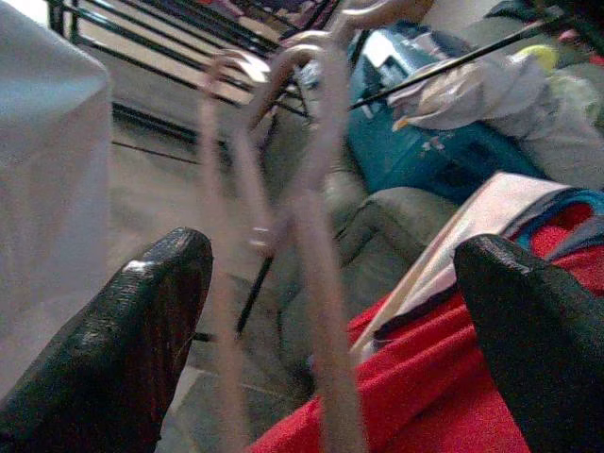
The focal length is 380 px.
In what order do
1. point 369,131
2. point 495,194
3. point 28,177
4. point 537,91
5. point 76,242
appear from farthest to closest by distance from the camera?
1. point 369,131
2. point 537,91
3. point 495,194
4. point 76,242
5. point 28,177

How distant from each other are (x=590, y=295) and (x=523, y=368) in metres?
0.02

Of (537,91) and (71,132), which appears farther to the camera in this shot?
(537,91)

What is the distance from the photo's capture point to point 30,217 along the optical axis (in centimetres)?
23.1

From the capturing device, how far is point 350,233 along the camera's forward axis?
0.77 meters

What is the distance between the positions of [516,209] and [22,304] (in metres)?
0.42

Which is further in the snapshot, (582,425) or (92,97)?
(92,97)

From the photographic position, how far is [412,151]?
2.526 ft

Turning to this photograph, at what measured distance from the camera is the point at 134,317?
0.06m

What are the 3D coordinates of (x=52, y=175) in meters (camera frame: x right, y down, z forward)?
(-0.149, -0.028, 0.226)

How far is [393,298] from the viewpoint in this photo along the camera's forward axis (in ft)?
1.47

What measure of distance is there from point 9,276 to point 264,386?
0.68 m

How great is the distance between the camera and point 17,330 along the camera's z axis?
0.28 metres

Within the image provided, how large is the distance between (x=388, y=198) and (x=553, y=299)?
642 mm

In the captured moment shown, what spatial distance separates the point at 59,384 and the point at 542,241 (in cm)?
33.4

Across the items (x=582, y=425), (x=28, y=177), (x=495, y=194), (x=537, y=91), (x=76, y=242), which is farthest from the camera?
(x=537, y=91)

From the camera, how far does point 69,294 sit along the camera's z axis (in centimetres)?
31.2

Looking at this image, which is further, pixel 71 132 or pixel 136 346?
pixel 71 132

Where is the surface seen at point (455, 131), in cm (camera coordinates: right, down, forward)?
(29.1, -17.4, 72.4)

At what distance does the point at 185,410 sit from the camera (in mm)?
728

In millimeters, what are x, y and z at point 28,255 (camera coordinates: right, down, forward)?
(-181, 21, 250)

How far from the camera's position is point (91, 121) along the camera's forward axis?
0.23 metres
